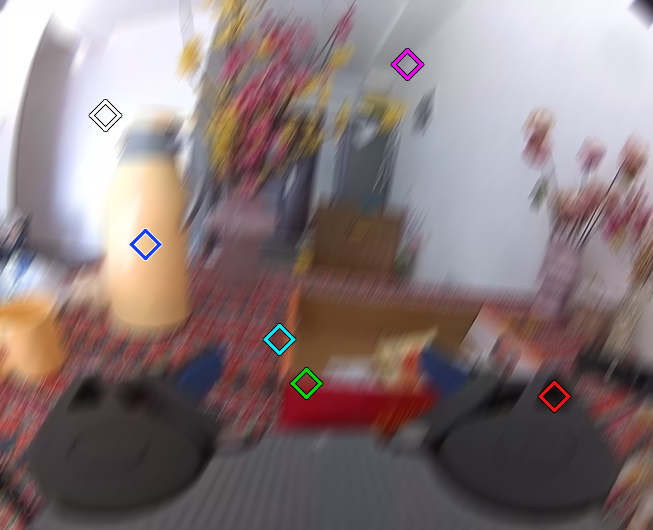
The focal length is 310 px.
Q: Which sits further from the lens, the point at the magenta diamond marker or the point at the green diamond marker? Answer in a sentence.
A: The farther one is the point at the magenta diamond marker.
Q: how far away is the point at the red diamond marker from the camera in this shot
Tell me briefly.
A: Roughly 68 mm from the viewpoint.
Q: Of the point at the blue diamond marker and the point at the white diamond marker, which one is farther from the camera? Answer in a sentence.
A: It's the point at the white diamond marker.
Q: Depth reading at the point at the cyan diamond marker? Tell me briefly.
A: Approximately 442 mm.
